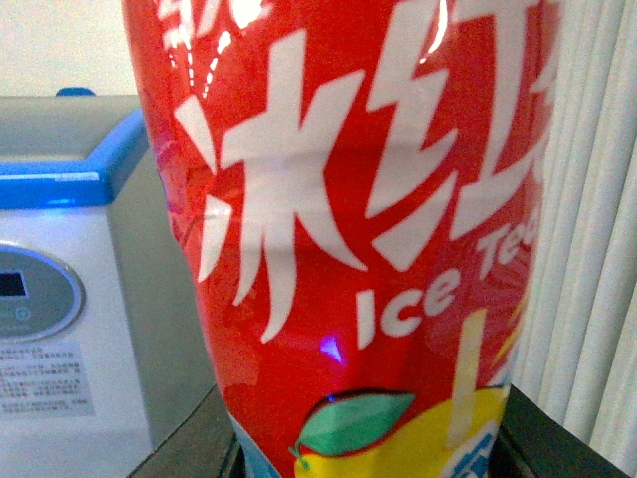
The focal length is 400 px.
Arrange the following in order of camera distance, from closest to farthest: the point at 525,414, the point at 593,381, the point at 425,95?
the point at 425,95 → the point at 525,414 → the point at 593,381

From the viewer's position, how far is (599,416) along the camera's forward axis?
43.2 cm

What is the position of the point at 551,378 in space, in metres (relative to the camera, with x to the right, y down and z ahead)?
(0.300, 0.174, 0.506)

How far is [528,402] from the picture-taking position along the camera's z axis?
7.1cm

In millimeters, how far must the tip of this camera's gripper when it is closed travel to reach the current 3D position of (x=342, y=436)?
42

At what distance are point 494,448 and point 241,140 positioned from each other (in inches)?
2.61

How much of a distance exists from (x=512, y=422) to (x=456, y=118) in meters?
0.052

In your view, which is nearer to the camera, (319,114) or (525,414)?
(319,114)

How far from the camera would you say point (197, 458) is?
60mm

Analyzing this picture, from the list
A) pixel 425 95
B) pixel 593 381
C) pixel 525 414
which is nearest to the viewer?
pixel 425 95

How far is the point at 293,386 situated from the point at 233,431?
16 mm

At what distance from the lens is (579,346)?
1.500ft

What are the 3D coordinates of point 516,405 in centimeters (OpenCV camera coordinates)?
(3.6, 3.0, 7.2)

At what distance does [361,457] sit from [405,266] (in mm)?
30

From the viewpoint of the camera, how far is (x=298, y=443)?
61 millimetres

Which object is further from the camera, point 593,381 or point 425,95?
point 593,381

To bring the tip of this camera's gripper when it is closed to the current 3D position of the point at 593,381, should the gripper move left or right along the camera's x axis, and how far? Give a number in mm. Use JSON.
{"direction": "right", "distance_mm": 301}

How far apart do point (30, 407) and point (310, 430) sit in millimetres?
349

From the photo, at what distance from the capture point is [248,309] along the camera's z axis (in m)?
0.061

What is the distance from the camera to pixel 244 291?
2.39 inches

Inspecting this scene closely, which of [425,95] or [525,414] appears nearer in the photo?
[425,95]

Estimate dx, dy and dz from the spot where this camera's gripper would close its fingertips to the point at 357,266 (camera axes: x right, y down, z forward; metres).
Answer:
(-0.002, -0.019, -0.046)

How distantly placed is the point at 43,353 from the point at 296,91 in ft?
1.097

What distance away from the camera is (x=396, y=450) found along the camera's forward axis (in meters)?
0.060

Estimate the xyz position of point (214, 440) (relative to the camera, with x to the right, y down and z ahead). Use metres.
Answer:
(-0.017, 0.032, 0.063)

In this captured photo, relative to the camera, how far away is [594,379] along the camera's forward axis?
0.439 metres
